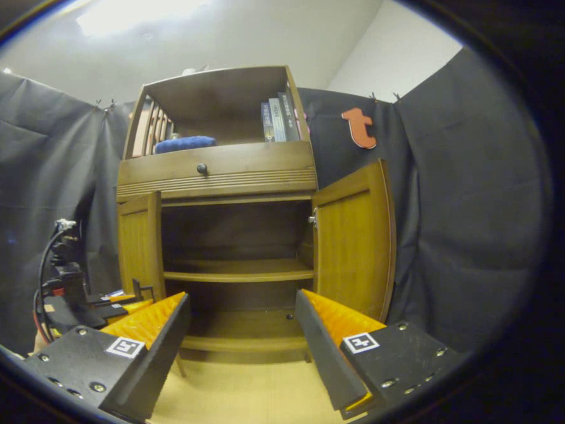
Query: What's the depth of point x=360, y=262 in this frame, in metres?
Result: Maybe 0.284 m.
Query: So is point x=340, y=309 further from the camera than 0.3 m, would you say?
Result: no
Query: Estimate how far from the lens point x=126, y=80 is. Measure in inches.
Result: That's 45.5 in.
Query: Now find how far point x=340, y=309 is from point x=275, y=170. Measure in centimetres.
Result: About 42.5 cm.
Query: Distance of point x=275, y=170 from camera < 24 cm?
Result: no
